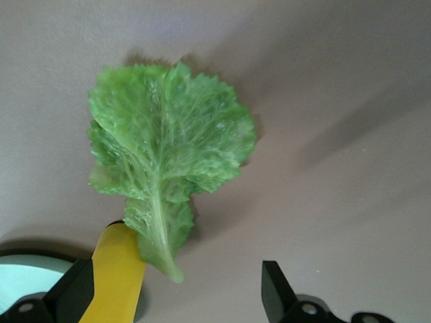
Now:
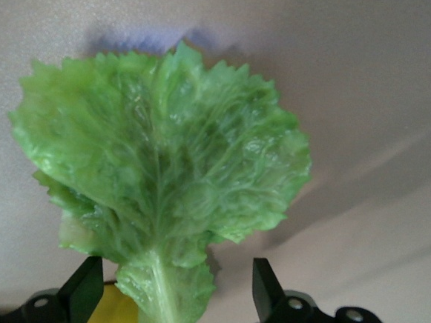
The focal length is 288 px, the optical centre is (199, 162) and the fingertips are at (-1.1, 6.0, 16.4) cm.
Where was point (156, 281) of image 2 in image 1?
[154, 208]
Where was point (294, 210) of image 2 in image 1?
[247, 179]
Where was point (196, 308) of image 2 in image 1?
[180, 237]
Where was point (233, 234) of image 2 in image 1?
[208, 186]
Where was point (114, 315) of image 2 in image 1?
[122, 240]
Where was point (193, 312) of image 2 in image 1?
[178, 239]
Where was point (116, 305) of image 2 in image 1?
[124, 235]
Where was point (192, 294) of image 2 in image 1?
[178, 224]
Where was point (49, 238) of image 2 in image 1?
[83, 183]
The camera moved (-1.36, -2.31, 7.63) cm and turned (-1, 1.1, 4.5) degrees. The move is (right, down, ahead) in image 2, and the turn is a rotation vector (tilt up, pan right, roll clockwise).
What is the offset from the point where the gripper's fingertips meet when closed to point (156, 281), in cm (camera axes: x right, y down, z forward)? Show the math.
In image 1: (154, 208)
Lens distortion: small
With the camera's turn undone = (154, 208) rotated by (1, -1.1, -4.5) degrees = (152, 207)
Parallax in y = 207 − 281 = -74 px
Pixels from centre = 207 − 162 = 45 px
Depth = (focal length × move down − pixels from centre × move ahead) / parallax = (288 × (-2.31) − 45 × 7.63) / (-74) = (-665.28 − 343.35) / (-74) = -1008.63 / (-74) = 13.6 cm
Right of the camera = (x − centre x) × depth / focal length = (156 − 199) × 13.6 / 288 = -2.0 cm
Down from the camera = (y − centre y) × depth / focal length = (281 − 162) × 13.6 / 288 = 5.6 cm
From the fingertips = (right, down, depth) − fingertips = (-2.0, 5.6, 13.6) − (-1.1, 6.0, 16.4) = (-0.9, -0.4, -2.8) cm
Between the fingers? maybe
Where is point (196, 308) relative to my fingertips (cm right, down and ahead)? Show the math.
In image 1: (180, 237)
Lens distortion: small
With the camera's turn undone = (180, 237) rotated by (1, -1.1, -4.5) degrees = (180, 233)
Parallax in y = 233 − 308 = -75 px
Pixels from centre = 233 − 162 = 71 px
Depth = (focal length × move down − pixels from centre × move ahead) / parallax = (288 × (-2.31) − 71 × 7.63) / (-75) = (-665.28 − 541.73) / (-75) = -1207.01 / (-75) = 16.1 cm
Right of the camera = (x − centre x) × depth / focal length = (196 − 199) × 16.1 / 288 = -0.2 cm
Down from the camera = (y − centre y) × depth / focal length = (308 − 162) × 16.1 / 288 = 8.2 cm
From the fingertips = (right, down, depth) − fingertips = (-0.2, 8.2, 16.1) − (-1.1, 6.0, 16.4) = (0.9, 2.2, -0.3) cm
Between the fingers? no
